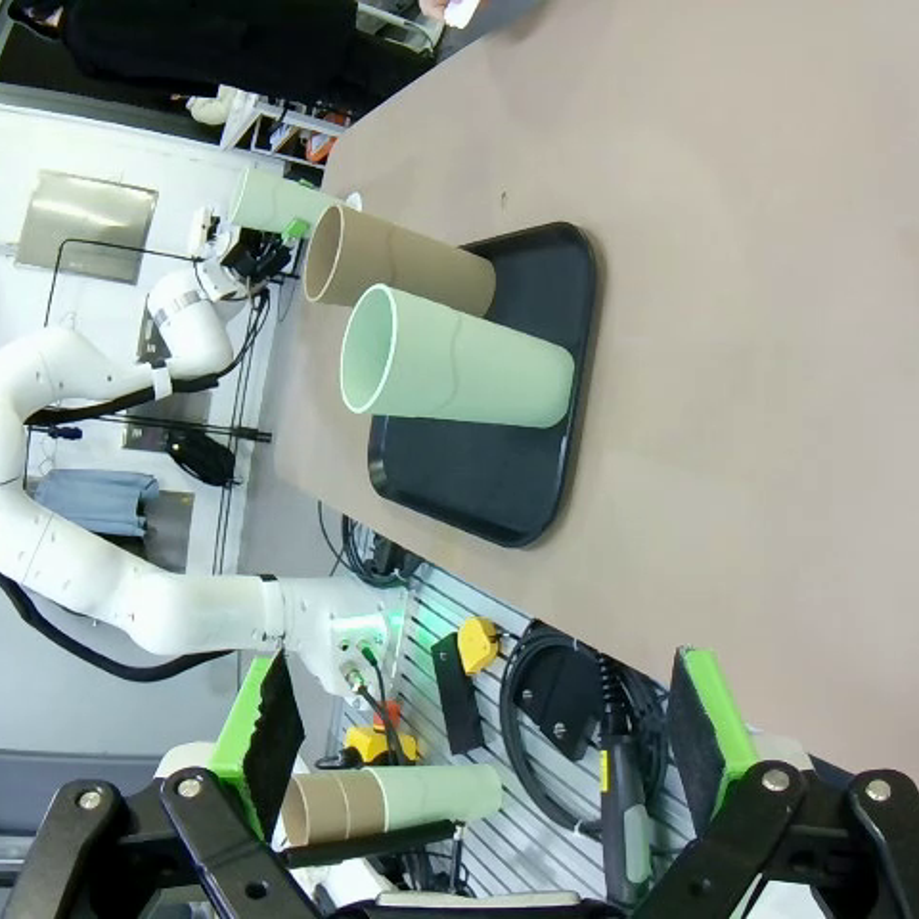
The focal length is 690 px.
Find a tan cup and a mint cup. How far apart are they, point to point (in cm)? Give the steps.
Tan cup: pixel (357, 249), depth ≈ 53.1 cm
Mint cup: pixel (420, 358), depth ≈ 42.9 cm
Offset in the image plane ≈ 12.4 cm
Depth offset = 53.1 − 42.9 = 10.2 cm
Straight-line distance = √(offset in the image plane² + depth offset²) = √(12.4² + 10.2²) = 16.1 cm
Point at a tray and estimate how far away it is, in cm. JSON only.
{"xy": [493, 479], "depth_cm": 59.3}
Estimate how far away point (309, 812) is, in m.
0.630
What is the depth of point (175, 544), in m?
4.092
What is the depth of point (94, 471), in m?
3.706
